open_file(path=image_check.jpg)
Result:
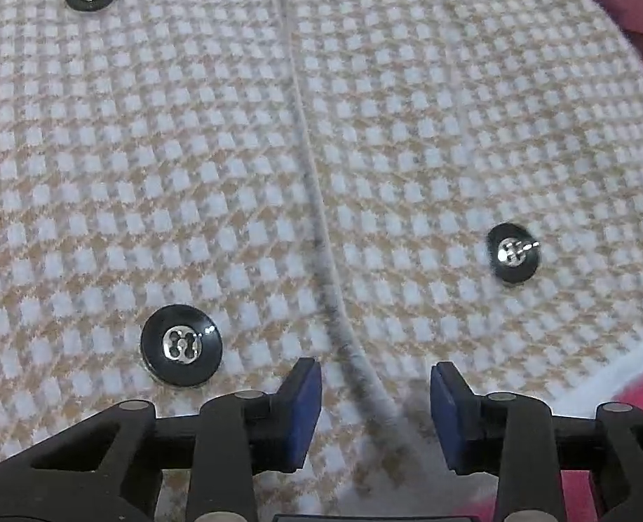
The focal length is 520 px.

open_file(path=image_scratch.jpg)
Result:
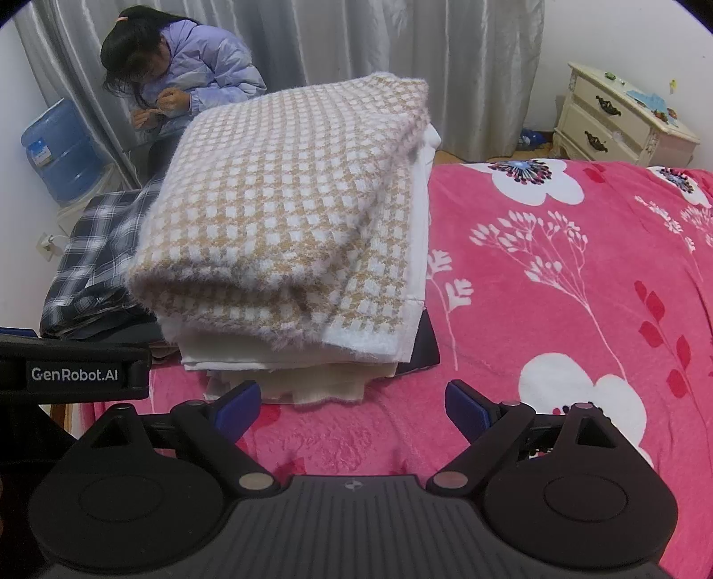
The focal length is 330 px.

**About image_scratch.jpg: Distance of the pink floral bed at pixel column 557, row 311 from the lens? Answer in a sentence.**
The estimated depth of the pink floral bed at pixel column 557, row 311 from the camera is 359 mm.

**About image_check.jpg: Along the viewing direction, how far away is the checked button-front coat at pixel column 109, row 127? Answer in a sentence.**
The checked button-front coat at pixel column 109, row 127 has a depth from the camera of 195 mm.

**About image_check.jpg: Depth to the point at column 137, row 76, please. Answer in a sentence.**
The image puts the point at column 137, row 76 at a depth of 210 mm.

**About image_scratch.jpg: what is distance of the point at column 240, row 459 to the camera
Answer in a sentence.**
The scene depth at the point at column 240, row 459 is 63 mm.

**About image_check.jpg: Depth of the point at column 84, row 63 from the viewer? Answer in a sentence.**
From the lens, the point at column 84, row 63 is about 204 mm away.

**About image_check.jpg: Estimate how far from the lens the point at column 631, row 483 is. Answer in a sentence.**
Looking through the camera, the point at column 631, row 483 is about 62 mm away.

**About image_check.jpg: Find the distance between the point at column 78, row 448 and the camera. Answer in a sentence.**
From the lens, the point at column 78, row 448 is about 81 mm away.

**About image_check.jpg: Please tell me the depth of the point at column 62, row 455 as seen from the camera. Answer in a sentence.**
The distance between the lens and the point at column 62, row 455 is 78 mm.

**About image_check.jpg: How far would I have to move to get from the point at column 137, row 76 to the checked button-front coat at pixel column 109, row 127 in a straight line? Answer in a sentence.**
The distance from the point at column 137, row 76 to the checked button-front coat at pixel column 109, row 127 is 31 mm.

